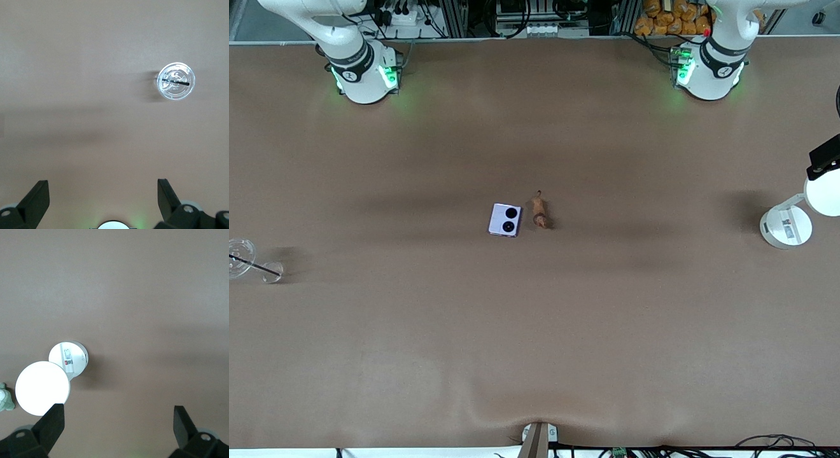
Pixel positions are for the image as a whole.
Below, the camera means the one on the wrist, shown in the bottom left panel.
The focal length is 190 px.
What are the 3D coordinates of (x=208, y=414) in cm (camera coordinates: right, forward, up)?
(33.5, 63.2, -25.3)

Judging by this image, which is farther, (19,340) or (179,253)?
(19,340)

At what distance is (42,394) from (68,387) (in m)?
0.056

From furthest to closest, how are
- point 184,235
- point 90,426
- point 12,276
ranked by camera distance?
point 90,426 > point 12,276 > point 184,235

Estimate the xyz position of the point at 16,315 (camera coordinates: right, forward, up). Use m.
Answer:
(-0.309, 0.623, 0.090)

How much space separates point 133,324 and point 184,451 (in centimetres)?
52.7

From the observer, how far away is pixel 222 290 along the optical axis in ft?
1.821

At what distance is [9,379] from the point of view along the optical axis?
66.5 cm

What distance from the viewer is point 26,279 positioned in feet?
1.968

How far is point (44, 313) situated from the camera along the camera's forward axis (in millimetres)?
615

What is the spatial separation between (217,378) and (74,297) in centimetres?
54.6

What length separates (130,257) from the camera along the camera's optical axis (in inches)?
22.13

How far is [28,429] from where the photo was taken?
0.114 metres

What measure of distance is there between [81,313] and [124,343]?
16.7 cm

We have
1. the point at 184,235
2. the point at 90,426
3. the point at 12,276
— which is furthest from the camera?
the point at 90,426

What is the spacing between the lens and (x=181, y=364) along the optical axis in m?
0.608

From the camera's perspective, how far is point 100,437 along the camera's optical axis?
2.234ft

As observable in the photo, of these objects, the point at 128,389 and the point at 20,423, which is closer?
the point at 128,389

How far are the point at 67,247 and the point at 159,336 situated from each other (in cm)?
39.2

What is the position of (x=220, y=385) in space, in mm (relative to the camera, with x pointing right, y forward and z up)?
(366, 610, -144)

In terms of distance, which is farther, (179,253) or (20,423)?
(20,423)

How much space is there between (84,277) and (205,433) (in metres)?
0.563

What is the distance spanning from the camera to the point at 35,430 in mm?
119
